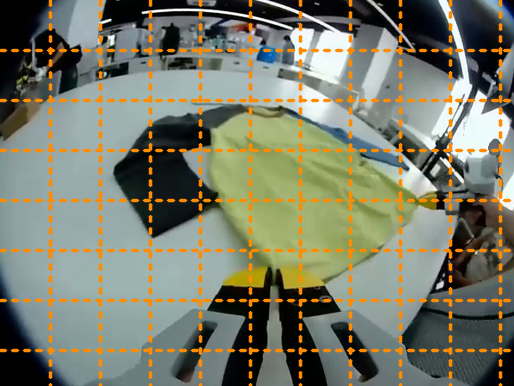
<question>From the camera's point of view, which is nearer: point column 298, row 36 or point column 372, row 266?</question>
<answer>Point column 372, row 266.</answer>
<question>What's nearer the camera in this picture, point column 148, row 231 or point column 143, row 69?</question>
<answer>Point column 148, row 231.</answer>
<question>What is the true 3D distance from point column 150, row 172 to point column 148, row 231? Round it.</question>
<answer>About 0.09 m.</answer>
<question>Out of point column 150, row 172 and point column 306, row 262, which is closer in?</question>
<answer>Point column 306, row 262.</answer>
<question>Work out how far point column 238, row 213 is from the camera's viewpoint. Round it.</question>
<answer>About 0.19 m.</answer>
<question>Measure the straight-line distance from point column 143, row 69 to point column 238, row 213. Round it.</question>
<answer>About 2.38 m.</answer>
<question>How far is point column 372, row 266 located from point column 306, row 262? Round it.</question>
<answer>About 0.10 m.</answer>
